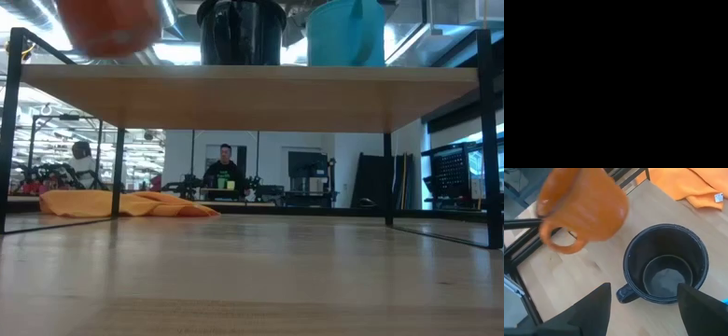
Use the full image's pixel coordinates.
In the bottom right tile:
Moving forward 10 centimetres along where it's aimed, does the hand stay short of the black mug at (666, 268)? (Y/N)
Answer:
Y
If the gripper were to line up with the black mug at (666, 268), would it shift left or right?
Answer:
Right
